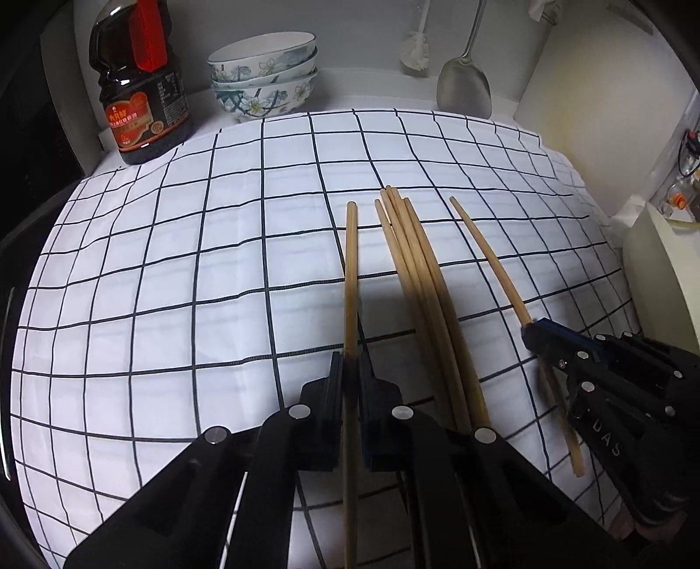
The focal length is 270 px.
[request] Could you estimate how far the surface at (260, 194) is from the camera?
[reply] 18.5cm
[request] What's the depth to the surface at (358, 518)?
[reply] 9.3cm
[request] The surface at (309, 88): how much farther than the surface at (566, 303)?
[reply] 5.4cm
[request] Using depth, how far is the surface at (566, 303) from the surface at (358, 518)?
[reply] 21.1cm
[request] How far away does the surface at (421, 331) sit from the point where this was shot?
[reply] 14.4cm
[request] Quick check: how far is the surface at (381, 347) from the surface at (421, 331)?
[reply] 2.5cm
